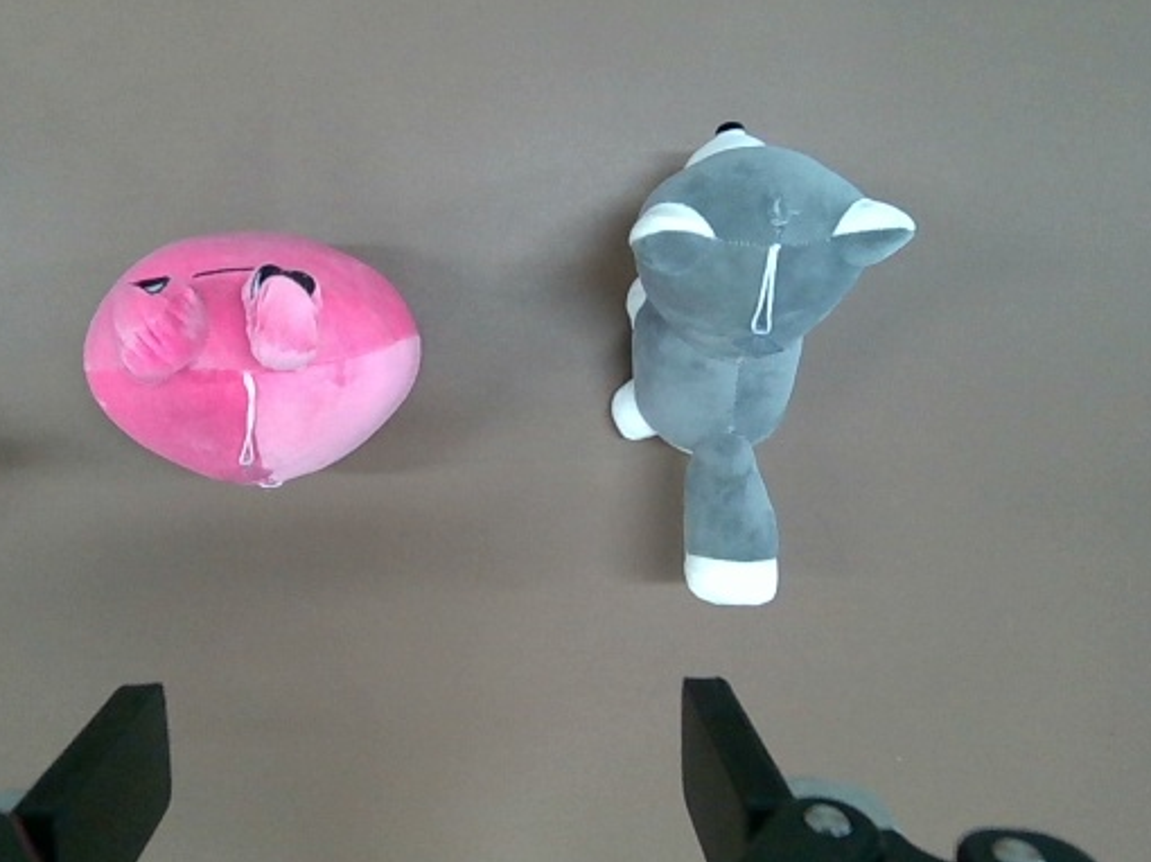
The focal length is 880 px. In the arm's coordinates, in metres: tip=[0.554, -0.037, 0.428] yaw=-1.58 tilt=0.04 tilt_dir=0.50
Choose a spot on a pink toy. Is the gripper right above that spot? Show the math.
Pink toy: at (249, 353)
Spot straight below the gripper: (474, 414)
Offset right in the picture ≈ -0.105 m
Offset up in the picture ≈ 0.052 m
Picture right, in the arm's axes = (cos(yaw), sin(yaw)) = (cos(-1.58), sin(-1.58)) = (-0.009, -1.000)
Picture up, in the arm's axes = (-sin(yaw), cos(yaw)) = (1.000, -0.009)
Move = offset right · picture right + offset up · picture up = -0.105 · (-0.009, -1.000) + 0.052 · (1.000, -0.009) = (0.053, 0.105) m
Goal = tip + move = (0.554, -0.037) + (0.053, 0.105) = (0.607, 0.068) m
Distance to move = √(0.053² + 0.105²) = 0.118 m
Lined up (within 0.02 m)? 0.118 ≥ 0.02, so no
